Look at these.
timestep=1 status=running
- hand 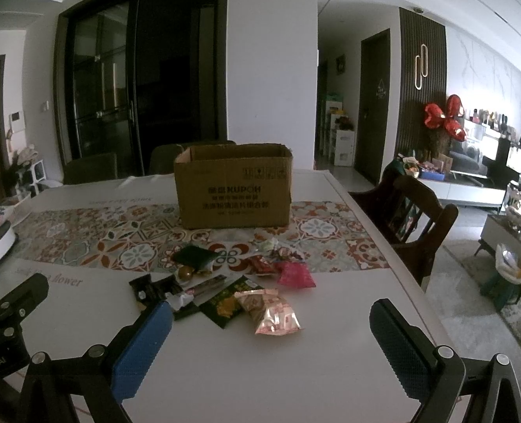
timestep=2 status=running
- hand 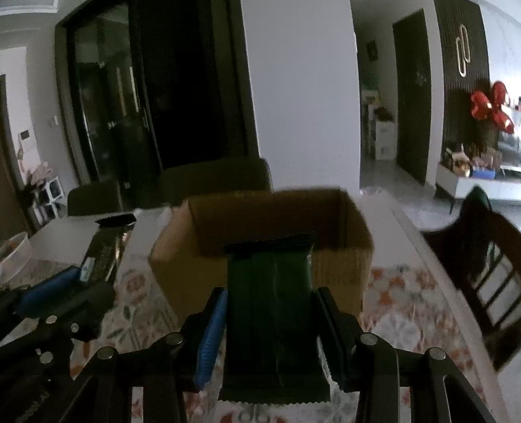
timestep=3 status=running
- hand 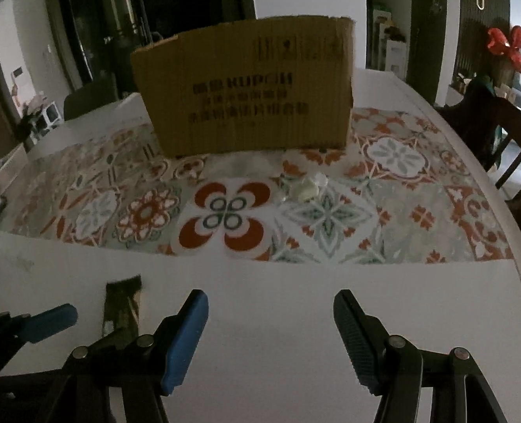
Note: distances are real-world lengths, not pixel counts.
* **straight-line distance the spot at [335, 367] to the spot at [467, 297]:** 118 millimeters
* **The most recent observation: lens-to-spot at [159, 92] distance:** 225 millimeters
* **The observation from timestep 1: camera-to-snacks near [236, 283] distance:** 337 millimeters
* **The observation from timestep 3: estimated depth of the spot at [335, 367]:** 118 millimeters
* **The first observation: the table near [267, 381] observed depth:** 211 millimeters
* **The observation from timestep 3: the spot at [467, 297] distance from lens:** 125 millimeters
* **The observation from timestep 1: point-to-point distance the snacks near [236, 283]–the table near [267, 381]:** 153 millimeters
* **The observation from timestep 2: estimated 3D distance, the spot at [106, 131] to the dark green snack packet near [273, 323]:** 1976 millimeters
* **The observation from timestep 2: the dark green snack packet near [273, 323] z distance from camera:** 105 millimeters
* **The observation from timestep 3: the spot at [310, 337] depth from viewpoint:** 133 millimeters
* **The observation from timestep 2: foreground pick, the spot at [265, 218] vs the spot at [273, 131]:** The spot at [265, 218]
